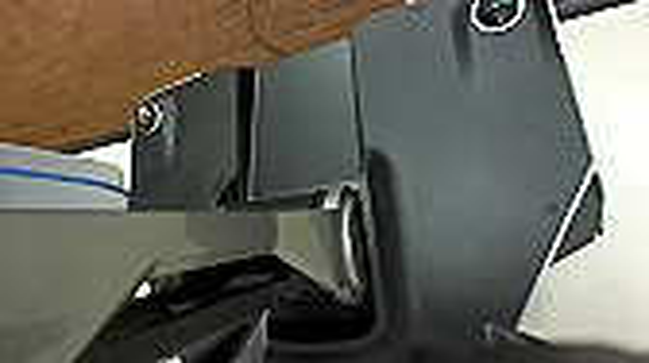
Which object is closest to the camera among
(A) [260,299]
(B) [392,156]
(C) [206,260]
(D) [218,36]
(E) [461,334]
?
(C) [206,260]

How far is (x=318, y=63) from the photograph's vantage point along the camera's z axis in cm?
53.2

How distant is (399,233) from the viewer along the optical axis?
39.2 cm

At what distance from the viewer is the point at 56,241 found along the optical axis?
0.471ft

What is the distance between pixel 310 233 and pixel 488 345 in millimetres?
208

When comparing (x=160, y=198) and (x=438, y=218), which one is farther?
(x=160, y=198)

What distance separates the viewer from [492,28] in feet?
1.313

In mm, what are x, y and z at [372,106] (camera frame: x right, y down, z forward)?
(62, -95, 440)

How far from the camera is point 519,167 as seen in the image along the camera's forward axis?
372 mm

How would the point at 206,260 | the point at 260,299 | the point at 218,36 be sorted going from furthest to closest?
the point at 218,36 > the point at 260,299 > the point at 206,260

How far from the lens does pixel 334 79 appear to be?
512mm

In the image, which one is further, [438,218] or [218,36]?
[218,36]

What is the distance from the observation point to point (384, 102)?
1.428 feet

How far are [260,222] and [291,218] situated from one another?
38 millimetres

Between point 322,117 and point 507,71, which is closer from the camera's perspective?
point 507,71

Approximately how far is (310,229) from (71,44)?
112.7 cm

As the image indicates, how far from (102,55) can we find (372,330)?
106.6 centimetres

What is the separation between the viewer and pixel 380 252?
1.282 feet

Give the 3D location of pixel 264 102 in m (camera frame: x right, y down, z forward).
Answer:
(-0.094, -0.126, 0.553)

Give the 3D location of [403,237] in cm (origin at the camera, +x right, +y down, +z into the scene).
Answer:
(8.9, 6.3, 39.1)

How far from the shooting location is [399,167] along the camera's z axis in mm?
410

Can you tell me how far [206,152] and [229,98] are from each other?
9.0cm

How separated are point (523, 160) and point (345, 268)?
0.731 ft
